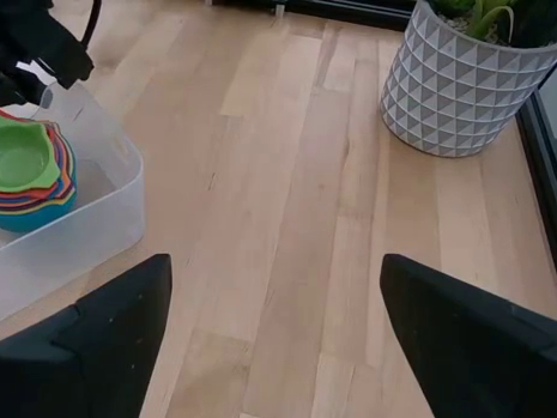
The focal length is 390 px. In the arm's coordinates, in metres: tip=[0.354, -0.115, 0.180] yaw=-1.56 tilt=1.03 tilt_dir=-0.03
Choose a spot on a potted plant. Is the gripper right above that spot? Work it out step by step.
Potted plant: at (484, 47)
Where the gripper would land: (237, 416)
Gap right in the image ≈ 0.193 m
Gap up in the image ≈ 0.248 m
Image right, in the arm's axes = (cos(yaw), sin(yaw)) = (cos(-1.56), sin(-1.56)) = (0.011, -1.000)
Image up, in the arm's axes = (-sin(yaw), cos(yaw)) = (1.000, 0.011)
Move = gap right · image right + gap up · image up = 0.193 · (0.011, -1.000) + 0.248 · (1.000, 0.011) = (0.250, -0.190) m
Goal = tip + move = (0.354, -0.115) + (0.250, -0.190) = (0.604, -0.305) m
Length of the move = √(0.250² + (-0.190)²) = 0.314 m
Lined up (within 0.02 m)? 0.314 ≥ 0.02, so no
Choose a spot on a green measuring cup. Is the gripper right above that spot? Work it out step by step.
Green measuring cup: at (2, 147)
Where the gripper would land: (237, 416)
Gap right in the image ≈ -0.181 m
Gap up in the image ≈ 0.164 m
Image right, in the arm's axes = (cos(yaw), sin(yaw)) = (cos(-1.56), sin(-1.56)) = (0.011, -1.000)
Image up, in the arm's axes = (-sin(yaw), cos(yaw)) = (1.000, 0.011)
Move = gap right · image right + gap up · image up = -0.181 · (0.011, -1.000) + 0.164 · (1.000, 0.011) = (0.162, 0.183) m
Goal = tip + move = (0.354, -0.115) + (0.162, 0.183) = (0.516, 0.068) m
Length of the move = √(0.162² + 0.183²) = 0.244 m
Lined up (within 0.02 m)? 0.244 ≥ 0.02, so no
